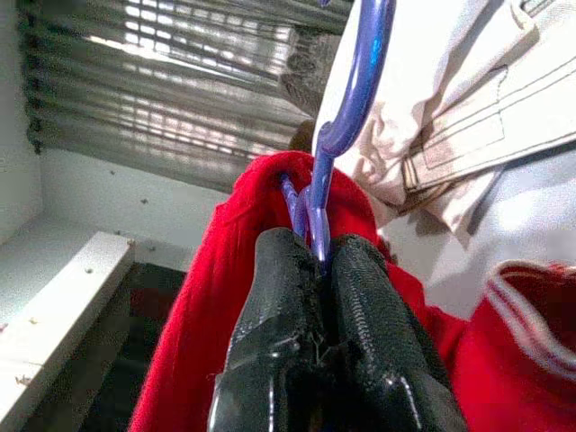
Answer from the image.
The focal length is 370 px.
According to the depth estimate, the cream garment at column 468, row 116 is 224 millimeters from the camera.
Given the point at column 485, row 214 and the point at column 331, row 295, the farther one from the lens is the point at column 485, row 214.
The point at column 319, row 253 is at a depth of 86 millimeters.
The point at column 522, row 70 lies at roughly 188 millimeters from the camera.
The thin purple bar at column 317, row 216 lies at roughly 94 millimeters from the camera.
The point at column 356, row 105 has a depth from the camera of 69 millimeters.
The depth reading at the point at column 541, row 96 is 172 millimeters.
